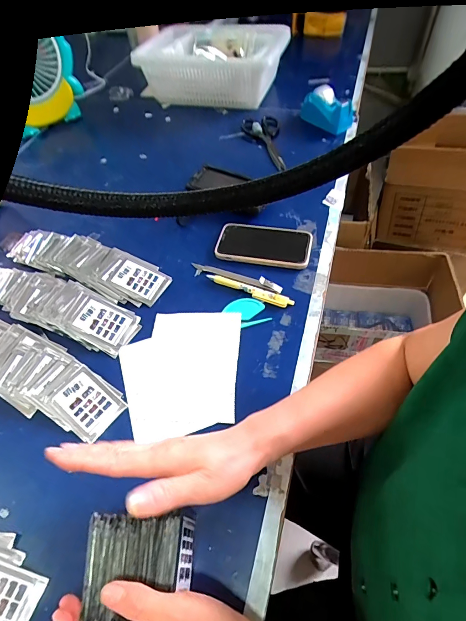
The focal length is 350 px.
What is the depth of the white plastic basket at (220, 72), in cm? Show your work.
Edge pixels: (130, 58), (280, 61)
Real size across the view ≈ 38.9 cm
Size in pixels = √((280 − 130)² + (61 − 58)²) = 150 px
Depth = focal length × real size / size in pixels = 350 × 38.9 / 150 = 90.8 cm
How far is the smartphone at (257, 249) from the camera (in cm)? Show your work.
Edge pixels: (217, 240), (311, 251)
Real size across the view ≈ 15.4 cm
Size in pixels = √((311 − 217)² + (251 − 240)²) = 95 px
Depth = focal length × real size / size in pixels = 350 × 15.4 / 95 = 56.7 cm
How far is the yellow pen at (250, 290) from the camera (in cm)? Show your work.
Edge pixels: (206, 276), (294, 304)
Real size across the view ≈ 13.8 cm
Size in pixels = √((294 − 206)² + (304 − 276)²) = 92 px
Depth = focal length × real size / size in pixels = 350 × 13.8 / 92 = 52.5 cm
